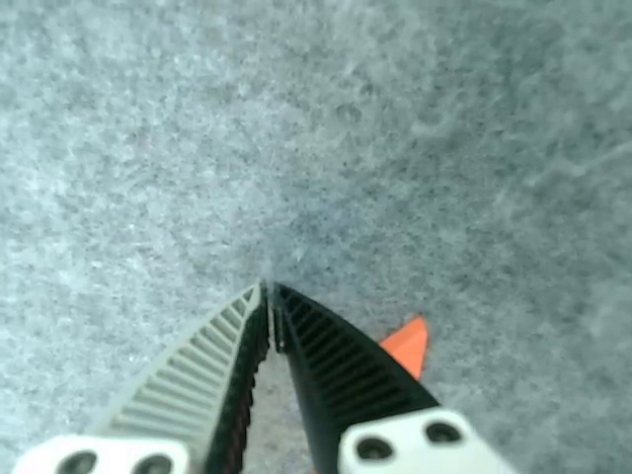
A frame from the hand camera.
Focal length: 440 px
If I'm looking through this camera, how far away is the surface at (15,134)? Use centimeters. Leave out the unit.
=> 10.7
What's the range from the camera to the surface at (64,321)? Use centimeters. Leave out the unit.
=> 12.6
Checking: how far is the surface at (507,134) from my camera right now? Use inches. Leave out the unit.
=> 4.3
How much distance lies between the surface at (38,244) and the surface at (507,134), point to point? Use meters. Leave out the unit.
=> 0.123
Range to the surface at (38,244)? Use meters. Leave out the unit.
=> 0.117
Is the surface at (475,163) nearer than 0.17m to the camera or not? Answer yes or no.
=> Yes.
